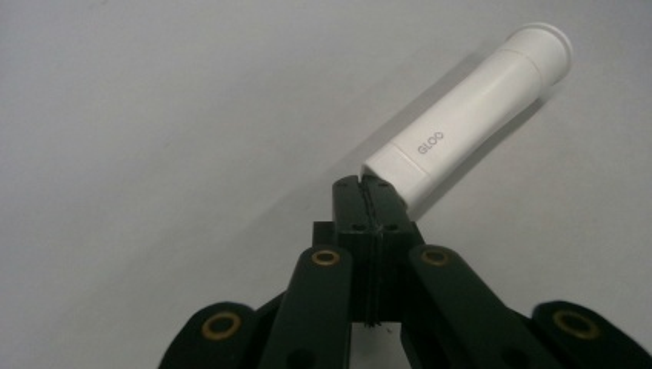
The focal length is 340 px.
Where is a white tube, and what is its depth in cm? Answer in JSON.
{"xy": [528, 65], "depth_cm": 10.2}
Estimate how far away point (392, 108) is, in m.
0.136
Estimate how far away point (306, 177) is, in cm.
12.3
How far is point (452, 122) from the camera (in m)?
0.096
